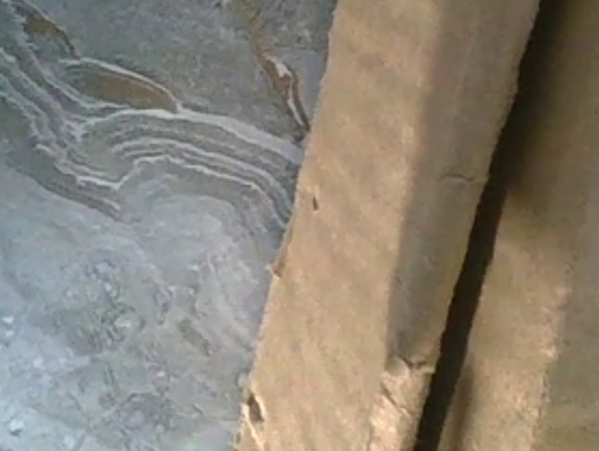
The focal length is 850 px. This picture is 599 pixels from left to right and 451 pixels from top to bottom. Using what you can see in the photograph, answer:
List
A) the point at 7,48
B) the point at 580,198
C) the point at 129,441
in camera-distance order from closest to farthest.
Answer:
the point at 580,198, the point at 7,48, the point at 129,441

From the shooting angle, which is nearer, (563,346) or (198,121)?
(563,346)

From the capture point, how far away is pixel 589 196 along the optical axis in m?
0.090

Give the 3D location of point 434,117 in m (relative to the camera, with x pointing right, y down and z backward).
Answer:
(0.016, -0.012, -0.096)

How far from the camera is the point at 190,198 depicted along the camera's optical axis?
13.8 cm

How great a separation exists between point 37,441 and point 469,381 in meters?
0.079

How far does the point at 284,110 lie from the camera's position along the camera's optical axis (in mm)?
137

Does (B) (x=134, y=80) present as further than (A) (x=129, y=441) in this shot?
No

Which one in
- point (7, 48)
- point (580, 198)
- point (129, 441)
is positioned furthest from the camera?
point (129, 441)

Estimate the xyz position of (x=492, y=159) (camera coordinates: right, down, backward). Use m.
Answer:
(0.023, -0.008, -0.098)

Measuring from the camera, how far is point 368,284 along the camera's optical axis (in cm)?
10.9

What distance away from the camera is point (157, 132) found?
13.3 centimetres

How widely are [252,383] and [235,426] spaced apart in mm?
11

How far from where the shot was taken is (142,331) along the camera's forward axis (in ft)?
0.476

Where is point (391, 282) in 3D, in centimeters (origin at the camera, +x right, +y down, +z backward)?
(1.1, 0.7, -10.2)

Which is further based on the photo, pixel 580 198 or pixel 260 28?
pixel 260 28

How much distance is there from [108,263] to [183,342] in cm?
2.0

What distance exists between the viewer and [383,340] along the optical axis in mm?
104

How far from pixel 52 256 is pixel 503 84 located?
77mm

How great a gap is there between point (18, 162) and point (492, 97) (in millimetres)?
72

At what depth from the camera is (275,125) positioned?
13.8 cm

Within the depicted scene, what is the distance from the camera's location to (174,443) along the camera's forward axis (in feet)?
0.510

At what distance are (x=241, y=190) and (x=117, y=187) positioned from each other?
0.019m
